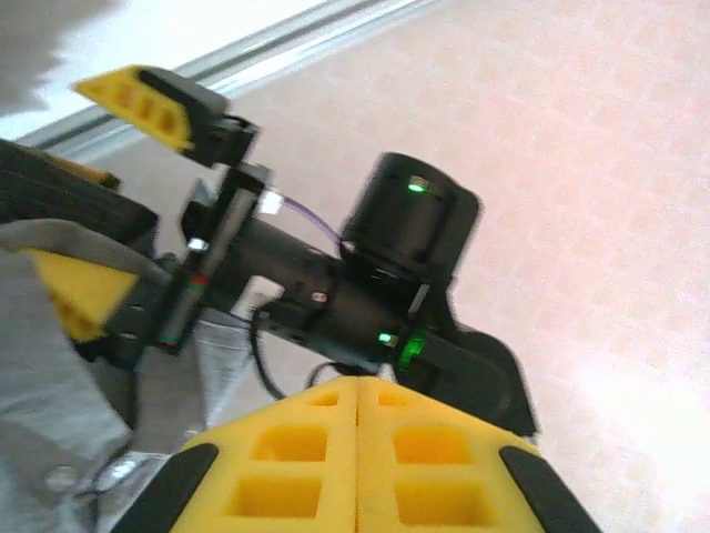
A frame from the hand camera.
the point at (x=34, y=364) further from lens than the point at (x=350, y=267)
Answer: No
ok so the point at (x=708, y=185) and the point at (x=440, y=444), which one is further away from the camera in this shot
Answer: The point at (x=708, y=185)
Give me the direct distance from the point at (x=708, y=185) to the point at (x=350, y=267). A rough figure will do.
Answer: Approximately 500 mm
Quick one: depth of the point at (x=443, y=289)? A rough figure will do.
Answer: Approximately 242 mm
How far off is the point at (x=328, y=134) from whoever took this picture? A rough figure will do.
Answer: Approximately 498 mm
